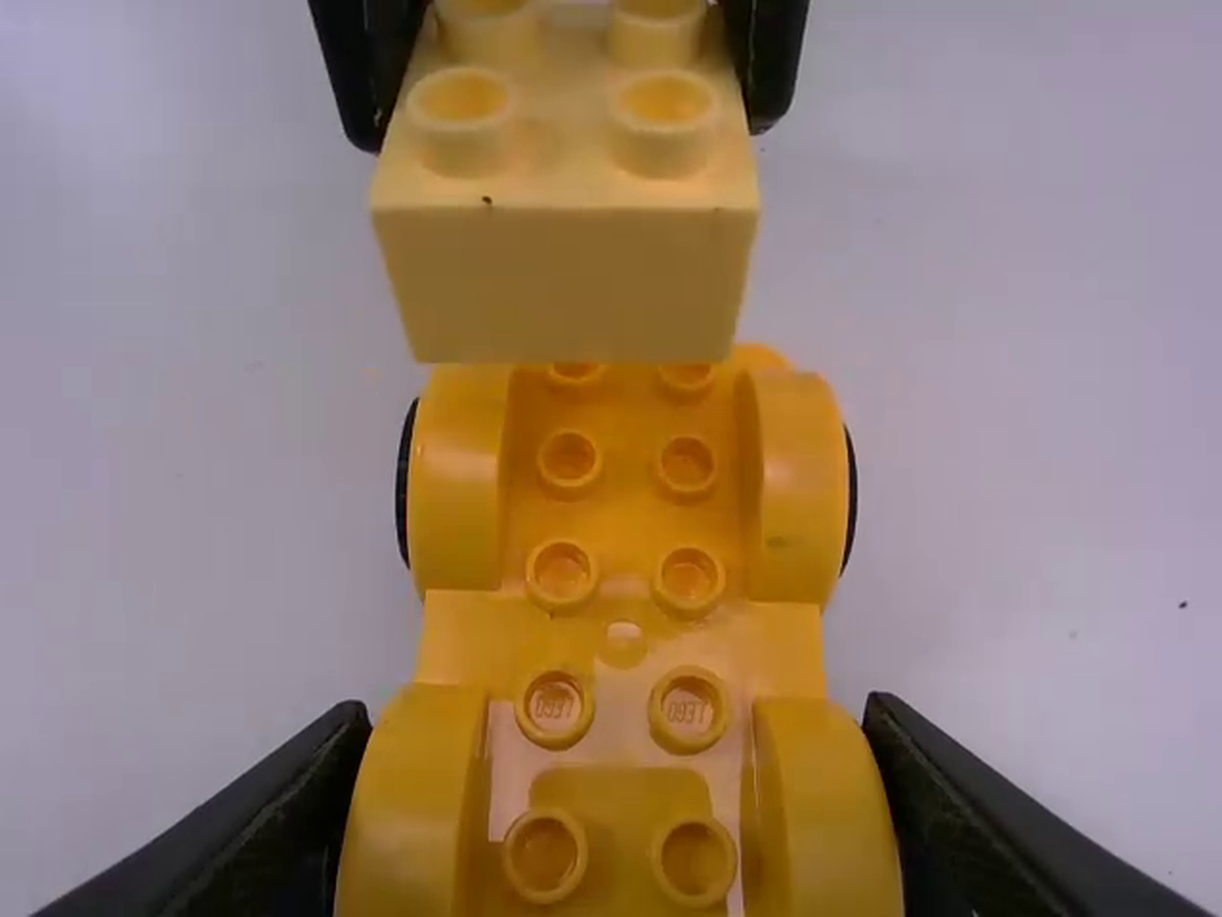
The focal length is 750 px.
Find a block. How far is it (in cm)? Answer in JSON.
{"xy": [562, 277], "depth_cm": 6.8}
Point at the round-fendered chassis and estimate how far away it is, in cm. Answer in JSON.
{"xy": [455, 646], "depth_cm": 9.2}
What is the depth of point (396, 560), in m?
0.117
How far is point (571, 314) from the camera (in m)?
0.071
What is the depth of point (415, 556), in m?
0.094
